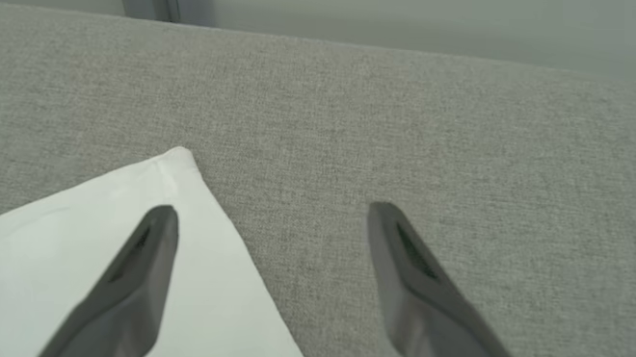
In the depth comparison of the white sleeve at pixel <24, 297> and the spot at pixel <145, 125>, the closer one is the white sleeve at pixel <24, 297>.
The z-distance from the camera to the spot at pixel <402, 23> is 0.547 metres.
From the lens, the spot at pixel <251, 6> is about 0.540 metres away.
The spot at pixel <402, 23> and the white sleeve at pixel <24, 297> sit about 0.487 metres from each other.
